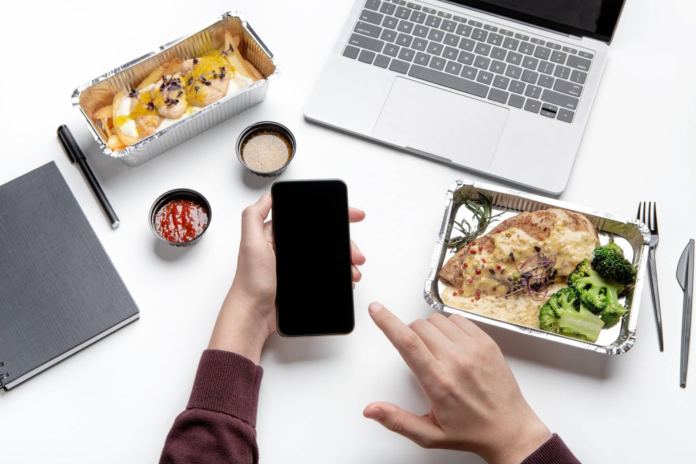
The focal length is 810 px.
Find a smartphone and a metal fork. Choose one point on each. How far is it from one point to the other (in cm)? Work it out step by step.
Smartphone: at (312, 257), depth ≈ 82.6 cm
Metal fork: at (651, 261), depth ≈ 87.9 cm
Offset across the image ≈ 36.4 cm
Depth offset = 87.9 - 82.6 = 5.3 cm
Total distance = sqrt(offset across the image^2 + depth offset^2) = sqrt(36.4^2 + 5.3^2) = 36.8 cm
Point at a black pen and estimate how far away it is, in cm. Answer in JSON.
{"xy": [87, 171], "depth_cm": 89.7}
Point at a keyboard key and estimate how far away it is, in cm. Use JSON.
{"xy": [448, 81], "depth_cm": 93.3}
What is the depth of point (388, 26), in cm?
95.6
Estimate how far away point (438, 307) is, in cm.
82.6
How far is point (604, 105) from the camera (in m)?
0.944
